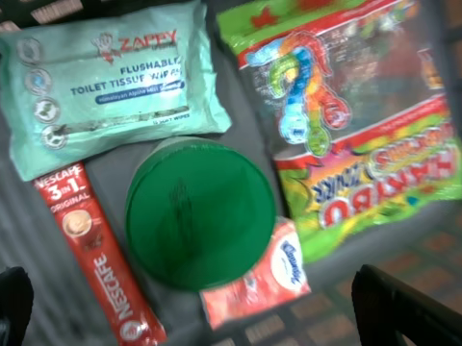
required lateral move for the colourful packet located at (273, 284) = right
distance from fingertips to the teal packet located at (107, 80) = 12.1 centimetres
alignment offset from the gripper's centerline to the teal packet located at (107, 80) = left 4.7 centimetres, up 4.3 centimetres
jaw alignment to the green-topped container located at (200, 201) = right 0.3 centimetres, up 0.5 centimetres
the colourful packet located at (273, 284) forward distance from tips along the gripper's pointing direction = 7.9 centimetres
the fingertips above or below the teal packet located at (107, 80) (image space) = below
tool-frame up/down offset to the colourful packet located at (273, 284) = down 8.1 centimetres
